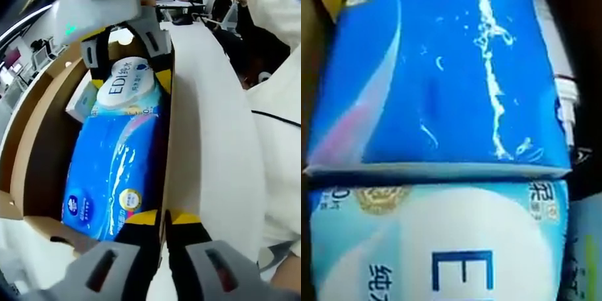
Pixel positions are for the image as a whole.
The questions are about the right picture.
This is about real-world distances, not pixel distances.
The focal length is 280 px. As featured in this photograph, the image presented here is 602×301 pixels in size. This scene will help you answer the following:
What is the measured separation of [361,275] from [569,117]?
131 mm

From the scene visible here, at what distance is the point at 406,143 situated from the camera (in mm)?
94

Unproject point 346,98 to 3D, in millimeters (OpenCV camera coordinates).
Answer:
(-39, -21, 99)

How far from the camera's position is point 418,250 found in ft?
0.273

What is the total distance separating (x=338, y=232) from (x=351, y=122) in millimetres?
40

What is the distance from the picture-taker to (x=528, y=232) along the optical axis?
0.088 meters

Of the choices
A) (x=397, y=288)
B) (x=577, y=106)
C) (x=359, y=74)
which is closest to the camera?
(x=397, y=288)

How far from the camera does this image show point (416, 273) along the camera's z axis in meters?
0.080

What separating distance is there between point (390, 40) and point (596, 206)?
11.0 centimetres

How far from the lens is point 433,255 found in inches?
3.26

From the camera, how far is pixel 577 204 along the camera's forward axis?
11.9cm

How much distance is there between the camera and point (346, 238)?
0.279ft

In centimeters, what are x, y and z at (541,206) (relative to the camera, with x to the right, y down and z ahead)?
(3.2, 1.9, 9.3)

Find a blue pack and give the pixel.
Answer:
(440, 62)

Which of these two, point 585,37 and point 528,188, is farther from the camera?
point 585,37

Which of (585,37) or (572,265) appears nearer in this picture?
(572,265)

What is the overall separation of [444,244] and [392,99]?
0.054 m

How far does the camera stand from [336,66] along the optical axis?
4.10 inches
